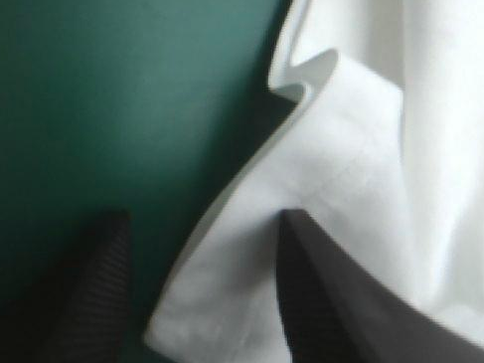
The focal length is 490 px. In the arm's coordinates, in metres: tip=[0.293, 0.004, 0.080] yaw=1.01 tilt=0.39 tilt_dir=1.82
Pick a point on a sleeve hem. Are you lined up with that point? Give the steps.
Sleeve hem: at (226, 300)
Going straight down, the gripper lands at: (209, 244)
Offset right in the picture ≈ 0.003 m
Offset up in the picture ≈ -0.015 m
Picture right, in the arm's axes = (cos(yaw), sin(yaw)) = (cos(1.01), sin(1.01)) = (0.532, 0.847)
Picture up, in the arm's axes = (-sin(yaw), cos(yaw)) = (-0.847, 0.532)
Move = offset right × picture right + offset up × picture up = 0.003 × (0.532, 0.847) + (-0.015) × (-0.847, 0.532) = (0.014, -0.005) m
Goal = tip + move = (0.293, 0.004) + (0.014, -0.005) = (0.307, -0.001) m
Distance to move = √(0.014² + (-0.005)²) = 0.015 m
Lined up (within 0.02 m)? 0.015 < 0.02, so yes
